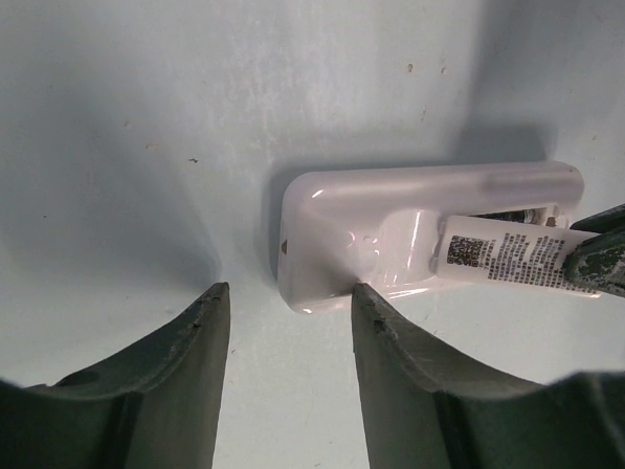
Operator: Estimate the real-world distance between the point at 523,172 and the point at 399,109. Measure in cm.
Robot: 6cm.
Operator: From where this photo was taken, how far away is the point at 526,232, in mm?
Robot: 153mm.
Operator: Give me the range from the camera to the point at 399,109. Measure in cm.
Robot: 16cm.
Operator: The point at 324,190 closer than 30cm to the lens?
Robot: Yes.
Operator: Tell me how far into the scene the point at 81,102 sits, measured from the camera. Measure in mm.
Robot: 113mm.
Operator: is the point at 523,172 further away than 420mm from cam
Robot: No.
